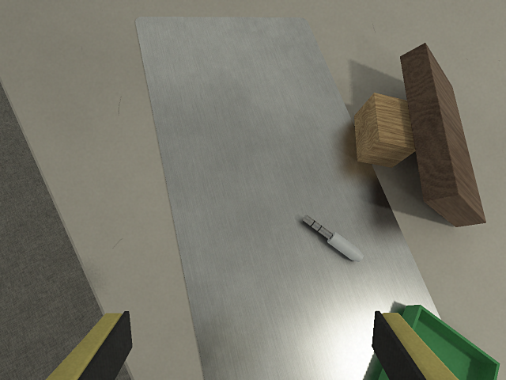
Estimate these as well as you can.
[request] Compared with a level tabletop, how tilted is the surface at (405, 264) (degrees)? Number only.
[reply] 0
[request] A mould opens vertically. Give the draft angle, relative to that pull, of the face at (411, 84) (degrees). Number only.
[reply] 30
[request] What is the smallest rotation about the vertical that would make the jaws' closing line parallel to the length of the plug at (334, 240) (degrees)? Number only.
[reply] 35
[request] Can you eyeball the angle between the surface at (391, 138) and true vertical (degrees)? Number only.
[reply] 90
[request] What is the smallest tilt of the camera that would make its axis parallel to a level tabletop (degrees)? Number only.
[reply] 64
